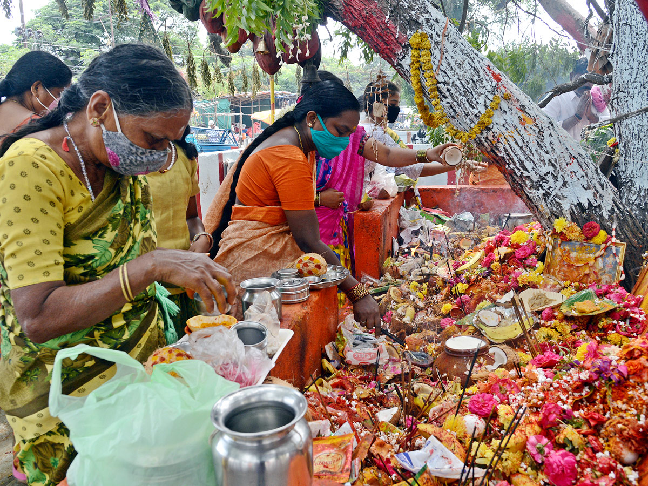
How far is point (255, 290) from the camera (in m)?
2.131
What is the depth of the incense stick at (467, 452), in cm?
149.4
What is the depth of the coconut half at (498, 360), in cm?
244.5
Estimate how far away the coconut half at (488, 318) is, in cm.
279.7
